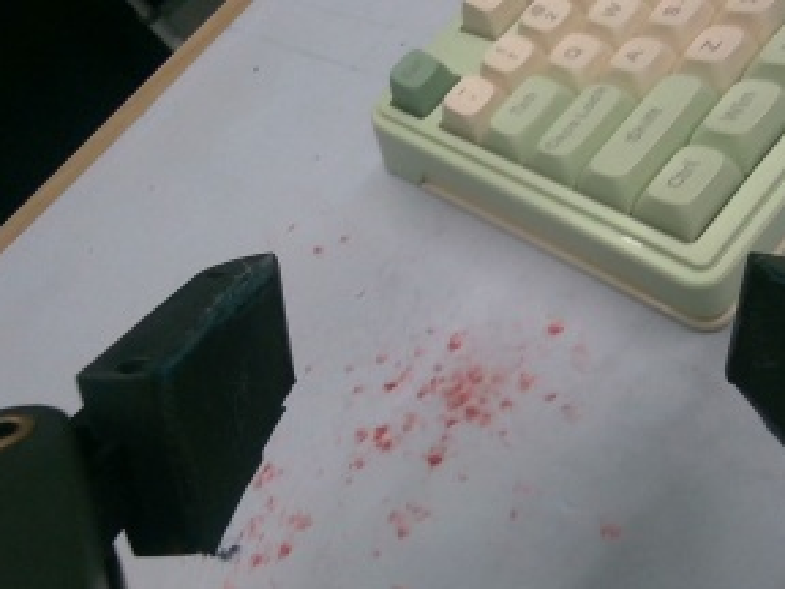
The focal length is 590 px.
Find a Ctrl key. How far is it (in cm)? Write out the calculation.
Location: (426, 80)
Edge pixels: (397, 108), (437, 60)
Size in the image = √((437 - 397)² + (108 - 60)²) = 62 px
True size ≈ 2.1 cm
Distance from the camera = focal length × true size / size in the image = 590 × 2.1 / 62 = 20.0 cm
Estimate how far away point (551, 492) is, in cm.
14.9
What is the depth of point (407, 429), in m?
0.175
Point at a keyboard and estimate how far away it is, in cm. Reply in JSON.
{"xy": [647, 129], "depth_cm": 15.4}
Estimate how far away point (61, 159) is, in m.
1.468
